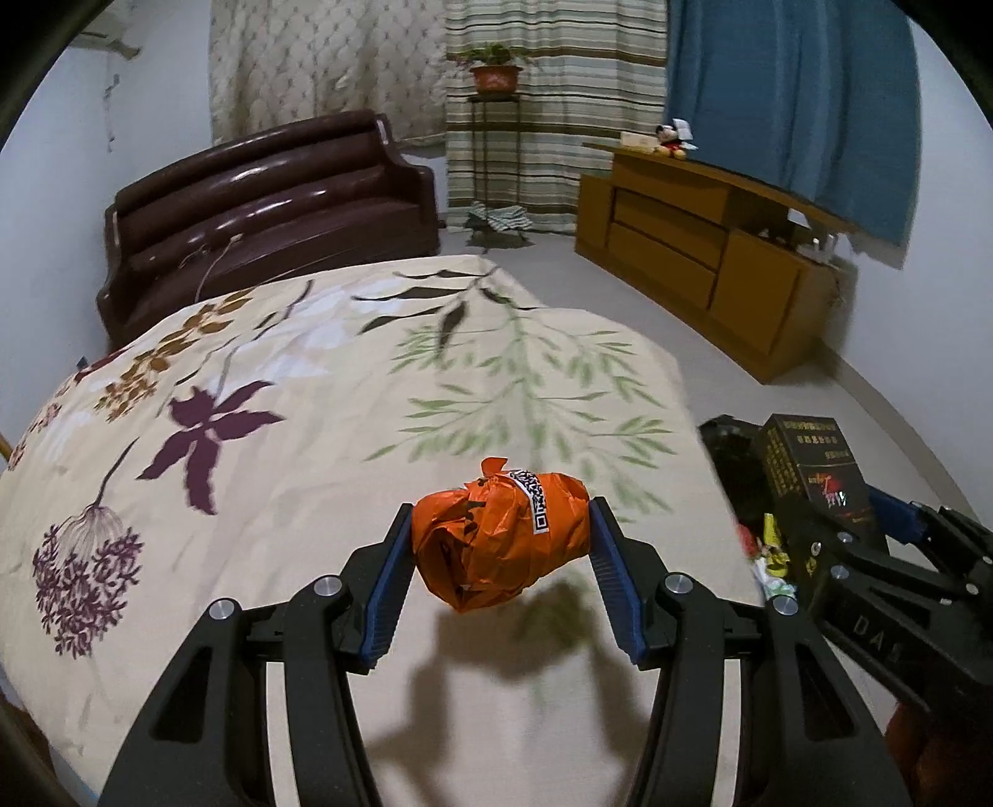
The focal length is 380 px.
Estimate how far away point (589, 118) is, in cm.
169.8
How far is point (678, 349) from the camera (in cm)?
134.3
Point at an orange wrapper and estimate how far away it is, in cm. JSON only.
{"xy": [488, 539], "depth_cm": 9.3}
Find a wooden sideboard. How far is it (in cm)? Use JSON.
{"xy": [677, 228], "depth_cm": 130.3}
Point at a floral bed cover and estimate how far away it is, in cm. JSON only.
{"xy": [260, 438], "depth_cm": 20.4}
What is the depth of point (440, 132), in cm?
199.4
